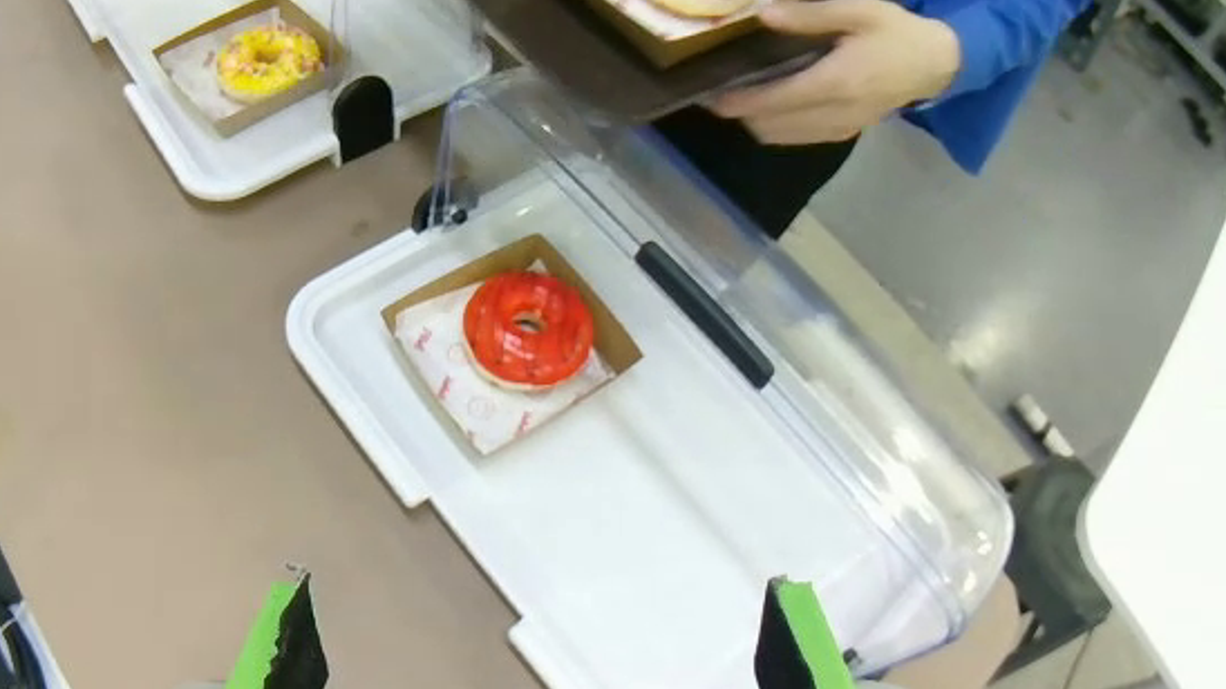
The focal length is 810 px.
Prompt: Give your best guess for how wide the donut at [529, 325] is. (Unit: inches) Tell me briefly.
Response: To fit around the donut at [529, 325], the fingers should spread 3.6 in.

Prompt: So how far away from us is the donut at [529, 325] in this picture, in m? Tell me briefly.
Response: The distance from the camera to the donut at [529, 325] is 0.569 m.

